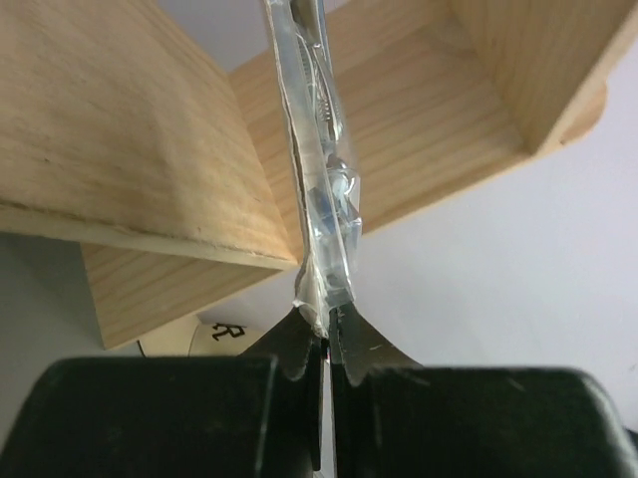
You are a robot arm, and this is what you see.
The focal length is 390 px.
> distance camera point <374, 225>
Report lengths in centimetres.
31.5
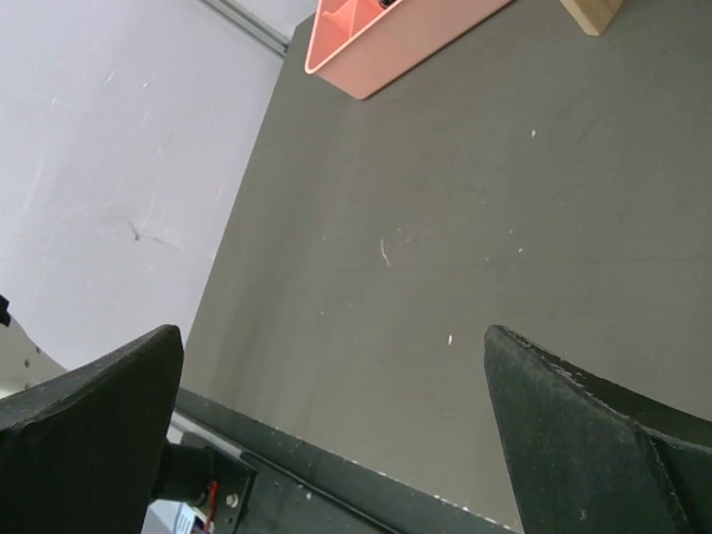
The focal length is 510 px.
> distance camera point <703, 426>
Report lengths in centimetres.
8.1
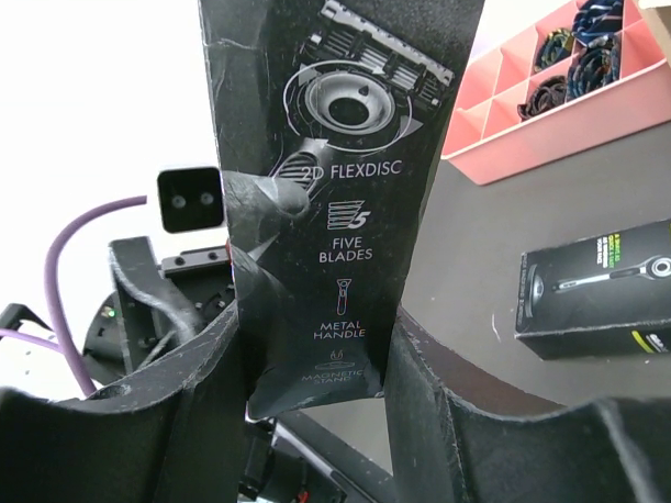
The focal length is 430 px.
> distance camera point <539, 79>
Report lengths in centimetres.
59.1
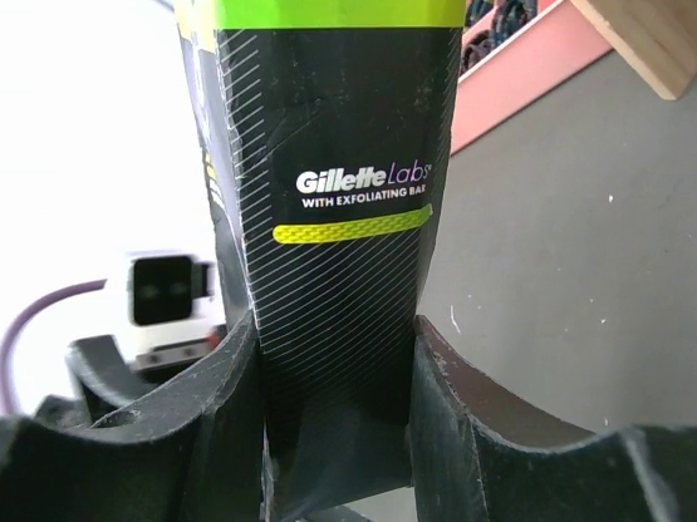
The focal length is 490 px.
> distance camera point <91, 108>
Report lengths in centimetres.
82.4
